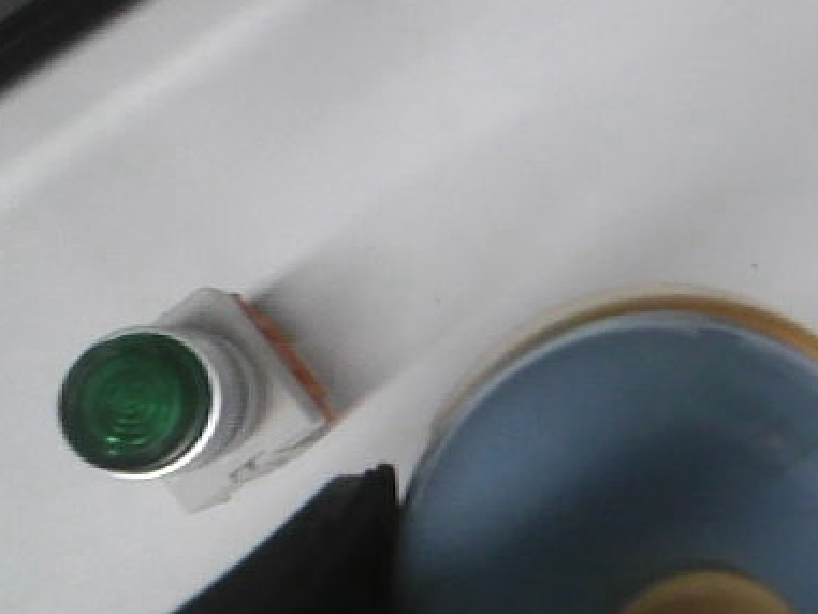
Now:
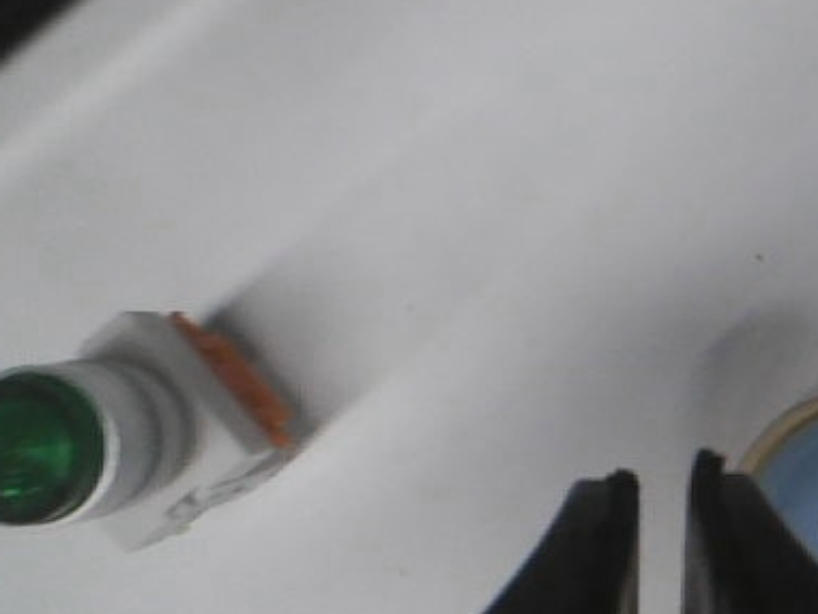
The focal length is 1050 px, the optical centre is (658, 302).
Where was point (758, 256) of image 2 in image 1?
[753, 265]
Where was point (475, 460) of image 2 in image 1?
hidden
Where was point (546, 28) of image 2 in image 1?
[569, 53]
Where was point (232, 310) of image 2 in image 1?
[272, 295]
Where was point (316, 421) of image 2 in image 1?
[350, 399]
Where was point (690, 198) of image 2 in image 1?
[693, 211]
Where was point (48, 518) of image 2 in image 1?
[156, 466]
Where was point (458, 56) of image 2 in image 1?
[489, 74]
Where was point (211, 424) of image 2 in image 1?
[281, 394]
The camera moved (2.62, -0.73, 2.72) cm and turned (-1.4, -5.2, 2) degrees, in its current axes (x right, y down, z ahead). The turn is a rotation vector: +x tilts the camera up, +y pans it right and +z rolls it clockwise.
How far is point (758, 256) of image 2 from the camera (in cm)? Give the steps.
Match in image 1: (753, 265)
Lens distortion: small
With the camera's turn undone = (753, 265) rotated by (1.4, 5.2, -2) degrees = (848, 234)
Parallax in x = 848 − 758 = 90 px
Pixels from centre = 848 − 658 = 190 px
Depth = (focal length × move right − pixels from centre × move ahead) / parallax = (1050 × 2.62 − 190 × 2.72) / 90 = (2751 − 516.8) / 90 = 2234.2 / 90 = 24.8 cm
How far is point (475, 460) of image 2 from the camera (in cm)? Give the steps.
Match in image 1: hidden, so can't triangulate
Depth by eye ≈ 24.7 cm
